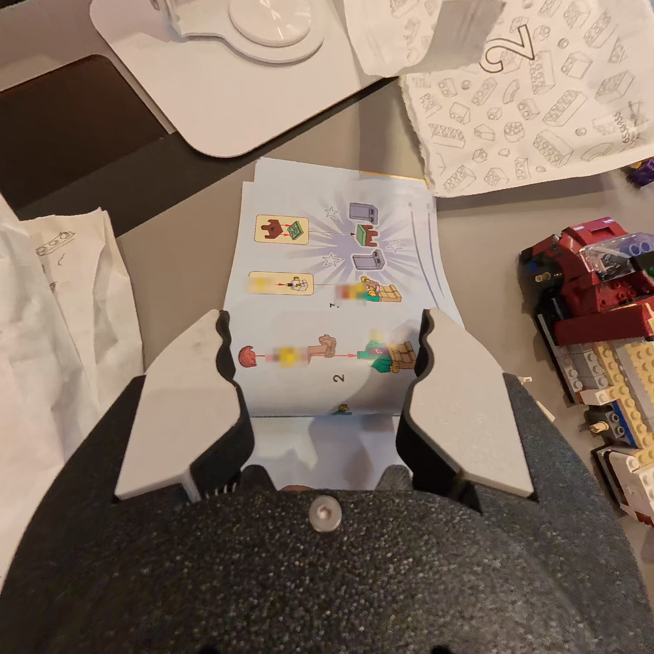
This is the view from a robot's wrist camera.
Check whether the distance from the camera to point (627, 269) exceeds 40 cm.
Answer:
no
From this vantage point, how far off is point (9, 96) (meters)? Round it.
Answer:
It's roughly 0.18 m from the lens.
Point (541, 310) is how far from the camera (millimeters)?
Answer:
194 mm or so.
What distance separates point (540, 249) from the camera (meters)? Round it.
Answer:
I'd estimate 0.19 m.
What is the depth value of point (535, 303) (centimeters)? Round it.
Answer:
I'd say 20 cm.
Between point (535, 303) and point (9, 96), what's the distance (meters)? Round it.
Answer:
About 0.39 m, straight-line.
